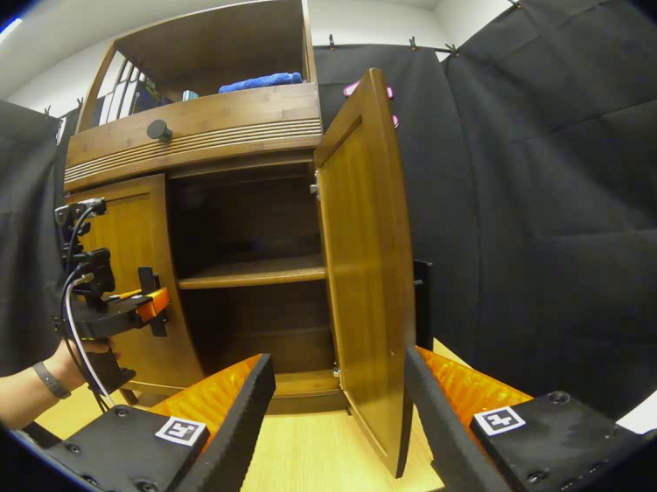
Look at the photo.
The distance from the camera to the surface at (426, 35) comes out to 43.1in.
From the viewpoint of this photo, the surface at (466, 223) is 42.2in away.
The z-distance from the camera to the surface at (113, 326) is 9.7in.
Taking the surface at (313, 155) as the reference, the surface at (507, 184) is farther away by 16.6in.
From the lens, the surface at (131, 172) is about 17.1in away.
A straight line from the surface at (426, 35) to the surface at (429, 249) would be 54.9in long.
